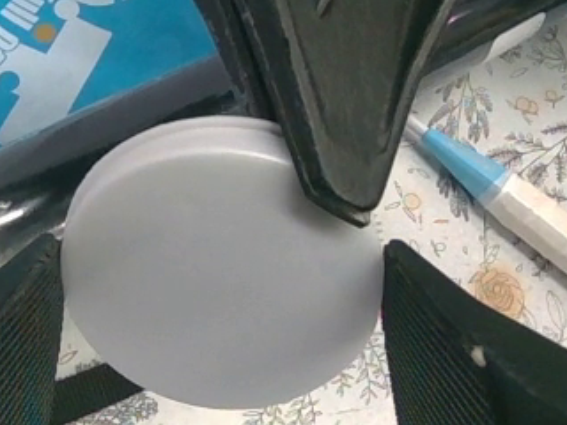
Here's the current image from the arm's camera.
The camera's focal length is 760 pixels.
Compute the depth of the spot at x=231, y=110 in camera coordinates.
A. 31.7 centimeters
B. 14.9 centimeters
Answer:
A
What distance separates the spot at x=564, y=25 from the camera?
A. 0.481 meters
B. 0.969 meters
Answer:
A
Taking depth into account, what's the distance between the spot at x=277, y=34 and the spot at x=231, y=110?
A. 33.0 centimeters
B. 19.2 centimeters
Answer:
B
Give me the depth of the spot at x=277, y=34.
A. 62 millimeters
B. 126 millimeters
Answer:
B
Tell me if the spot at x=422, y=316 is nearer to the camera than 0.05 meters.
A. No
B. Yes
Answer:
A
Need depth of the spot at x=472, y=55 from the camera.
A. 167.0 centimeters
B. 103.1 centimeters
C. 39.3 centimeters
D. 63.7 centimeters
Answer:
C
